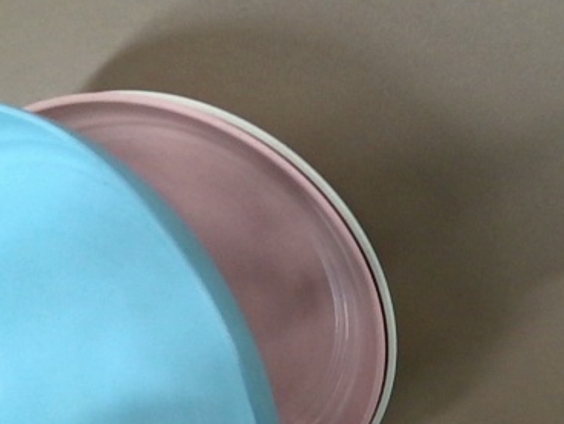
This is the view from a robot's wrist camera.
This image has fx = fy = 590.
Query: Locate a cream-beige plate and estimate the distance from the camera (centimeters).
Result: (392,342), 22 centimetres
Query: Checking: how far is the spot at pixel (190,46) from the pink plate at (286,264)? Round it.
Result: 9 centimetres
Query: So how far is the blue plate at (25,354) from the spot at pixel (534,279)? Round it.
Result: 19 centimetres
